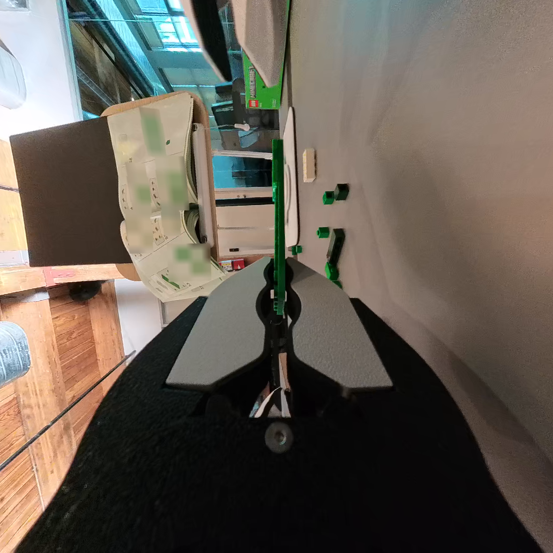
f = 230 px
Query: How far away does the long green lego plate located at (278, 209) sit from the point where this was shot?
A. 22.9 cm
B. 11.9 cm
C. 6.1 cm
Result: B.
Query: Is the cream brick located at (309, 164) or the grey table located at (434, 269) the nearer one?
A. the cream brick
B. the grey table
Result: B.
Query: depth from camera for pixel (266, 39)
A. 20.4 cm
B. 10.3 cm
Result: B.
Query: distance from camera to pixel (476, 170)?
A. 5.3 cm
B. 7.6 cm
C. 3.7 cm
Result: B.
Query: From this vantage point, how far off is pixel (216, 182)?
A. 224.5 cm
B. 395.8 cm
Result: B.
